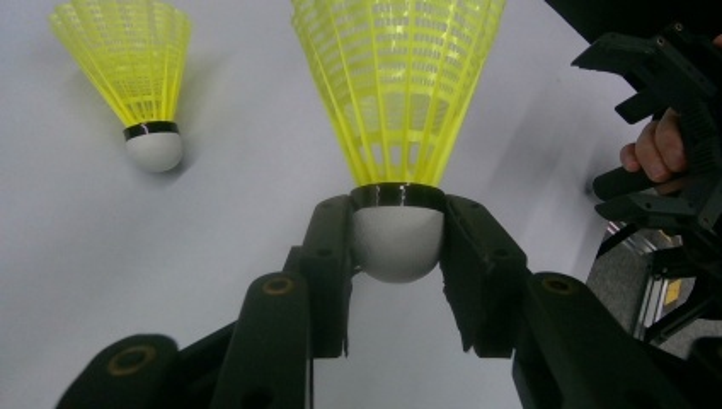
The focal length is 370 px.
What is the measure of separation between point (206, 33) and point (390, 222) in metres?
0.230

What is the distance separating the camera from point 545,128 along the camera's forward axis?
33.3 cm

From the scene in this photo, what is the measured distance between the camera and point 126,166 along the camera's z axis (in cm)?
20.5

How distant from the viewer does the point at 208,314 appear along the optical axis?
0.197 metres

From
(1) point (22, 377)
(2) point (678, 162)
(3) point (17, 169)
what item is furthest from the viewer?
(2) point (678, 162)

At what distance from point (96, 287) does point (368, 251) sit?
167 millimetres

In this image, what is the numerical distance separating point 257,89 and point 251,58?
24 millimetres

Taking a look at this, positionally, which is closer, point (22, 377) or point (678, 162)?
point (22, 377)

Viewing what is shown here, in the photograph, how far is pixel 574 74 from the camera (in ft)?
1.215

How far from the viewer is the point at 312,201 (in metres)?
0.237

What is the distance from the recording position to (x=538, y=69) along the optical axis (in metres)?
0.355

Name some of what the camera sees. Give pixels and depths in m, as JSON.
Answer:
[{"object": "shuttlecock", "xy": [397, 128], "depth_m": 0.082}]

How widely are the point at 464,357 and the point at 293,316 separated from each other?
0.692 feet

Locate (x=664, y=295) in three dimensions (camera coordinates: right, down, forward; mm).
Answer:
(1162, 348, 1405)

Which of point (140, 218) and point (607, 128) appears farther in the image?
point (607, 128)

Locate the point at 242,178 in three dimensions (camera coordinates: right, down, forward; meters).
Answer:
(-0.073, -0.016, 0.226)

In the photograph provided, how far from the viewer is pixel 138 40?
18.0cm

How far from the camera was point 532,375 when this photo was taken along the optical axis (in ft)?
0.226
